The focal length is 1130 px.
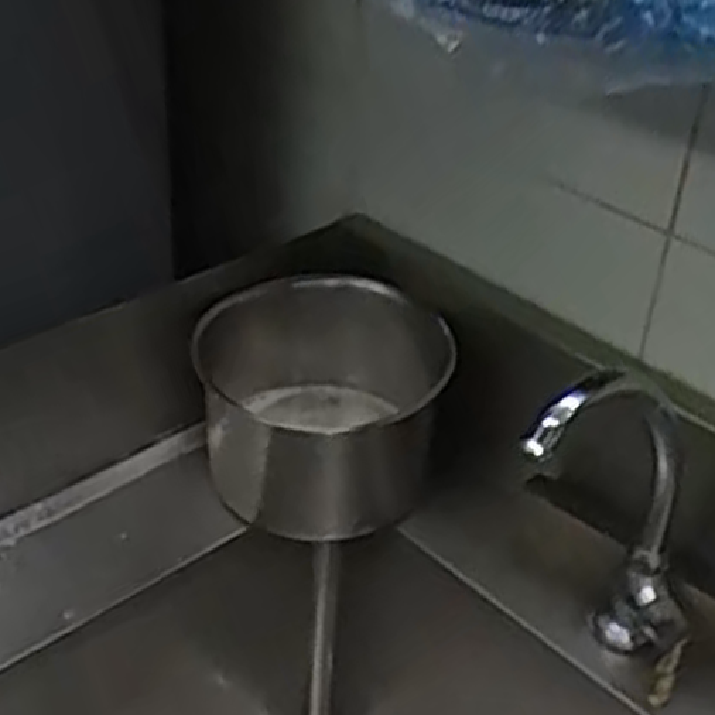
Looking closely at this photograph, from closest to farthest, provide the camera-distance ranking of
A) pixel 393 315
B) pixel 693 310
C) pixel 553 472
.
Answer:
pixel 693 310 → pixel 553 472 → pixel 393 315

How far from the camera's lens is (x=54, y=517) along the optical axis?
85.7 centimetres

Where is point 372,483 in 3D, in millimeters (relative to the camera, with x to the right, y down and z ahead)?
(11, 93, 827)

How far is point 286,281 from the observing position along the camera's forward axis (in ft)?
2.980

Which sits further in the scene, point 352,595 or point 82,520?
point 352,595

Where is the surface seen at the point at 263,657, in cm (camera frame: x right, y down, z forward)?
(-8.1, 25.7, 95.7)

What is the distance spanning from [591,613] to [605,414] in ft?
0.466

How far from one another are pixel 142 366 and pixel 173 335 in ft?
0.112

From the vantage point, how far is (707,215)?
29.06 inches

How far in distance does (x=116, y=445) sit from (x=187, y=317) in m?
0.115

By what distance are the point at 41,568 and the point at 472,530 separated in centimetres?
32.7

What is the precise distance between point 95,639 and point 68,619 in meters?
0.026

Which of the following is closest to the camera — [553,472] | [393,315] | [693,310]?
[693,310]

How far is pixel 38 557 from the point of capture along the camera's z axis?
0.812 meters

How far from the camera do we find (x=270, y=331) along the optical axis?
0.922 metres

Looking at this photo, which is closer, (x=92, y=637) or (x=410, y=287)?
(x=92, y=637)

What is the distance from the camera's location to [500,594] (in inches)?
33.94

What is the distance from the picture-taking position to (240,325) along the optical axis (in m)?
0.918

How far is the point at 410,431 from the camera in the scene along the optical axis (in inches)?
31.35

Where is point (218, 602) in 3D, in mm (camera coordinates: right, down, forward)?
(-108, 191, 869)

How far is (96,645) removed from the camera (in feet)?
2.602

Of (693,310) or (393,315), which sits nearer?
(693,310)

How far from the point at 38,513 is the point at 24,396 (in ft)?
0.327
